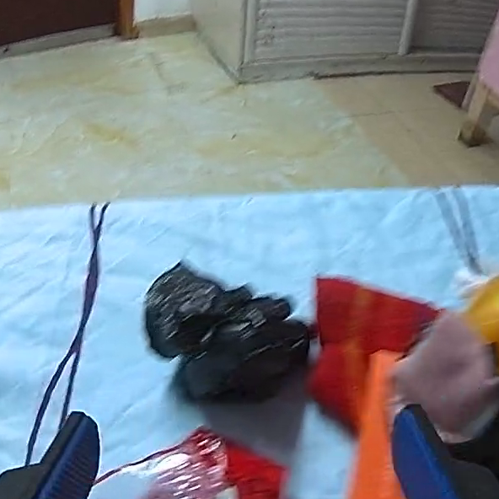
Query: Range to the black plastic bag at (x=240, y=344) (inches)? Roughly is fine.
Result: ~7 inches.
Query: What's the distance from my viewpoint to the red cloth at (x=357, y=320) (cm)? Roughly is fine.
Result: ~21 centimetres.
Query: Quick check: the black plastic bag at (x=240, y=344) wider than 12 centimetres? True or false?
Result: False.
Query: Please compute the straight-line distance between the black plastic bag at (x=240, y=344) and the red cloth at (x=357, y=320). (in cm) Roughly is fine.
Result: ~6 centimetres.
